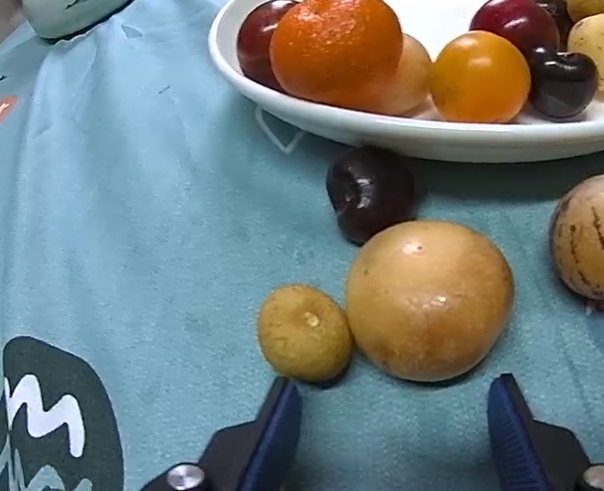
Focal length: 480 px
Compared with the spot at (96, 204), is the spot at (183, 384) closer to the camera? Reply YES or NO. YES
What's the length of the vector from the spot at (289, 192) to the spot at (183, 384)? A rough figure will do. Reply in plain English. The actual distance between the spot at (289, 192) and the spot at (183, 384) is close to 3 inches.
How much more remote from the camera is the spot at (158, 19) than the spot at (50, 391)? A rough figure will do. Reply in plain English. Along the optical axis, the spot at (158, 19) lies beyond the spot at (50, 391) by 8 inches.
